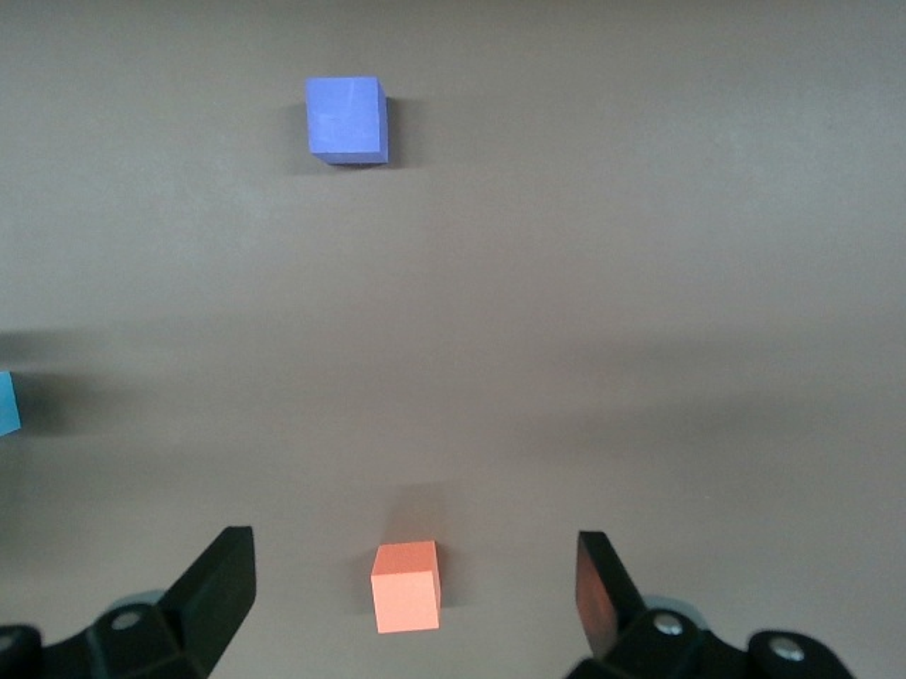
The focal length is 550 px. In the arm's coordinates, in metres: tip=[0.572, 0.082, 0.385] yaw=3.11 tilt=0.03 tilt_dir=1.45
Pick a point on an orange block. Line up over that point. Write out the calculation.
Orange block: pixel (406, 584)
Where the gripper would land: (442, 346)
Offset right in the picture: about -0.038 m
Offset up in the picture: about -0.228 m
Picture right, in the arm's axes = (cos(yaw), sin(yaw)) = (cos(3.11), sin(3.11)) = (-1.000, 0.032)
Picture up, in the arm's axes = (-sin(yaw), cos(yaw)) = (-0.032, -1.000)
Move = offset right * picture right + offset up * picture up = -0.038 * (-1.000, 0.032) + (-0.228) * (-0.032, -1.000) = (0.045, 0.227) m
New position = tip + move = (0.572, 0.082) + (0.045, 0.227) = (0.617, 0.309) m
Distance to move = sqrt(0.045^2 + 0.227^2) = 0.231 m
Lined up already (within 0.02 m)? 0.231 >= 0.02, so no
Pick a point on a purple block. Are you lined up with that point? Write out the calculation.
Purple block: pixel (347, 120)
Where the gripper would land: (442, 346)
Offset right in the picture: about -0.075 m
Offset up in the picture: about 0.200 m
Picture right, in the arm's axes = (cos(yaw), sin(yaw)) = (cos(3.11), sin(3.11)) = (-1.000, 0.032)
Picture up, in the arm's axes = (-sin(yaw), cos(yaw)) = (-0.032, -1.000)
Move = offset right * picture right + offset up * picture up = -0.075 * (-1.000, 0.032) + 0.200 * (-0.032, -1.000) = (0.069, -0.202) m
New position = tip + move = (0.572, 0.082) + (0.069, -0.202) = (0.641, -0.120) m
Distance to move = sqrt(0.069^2 + (-0.202)^2) = 0.213 m
Lined up (within 0.02 m)? 0.213 >= 0.02, so no
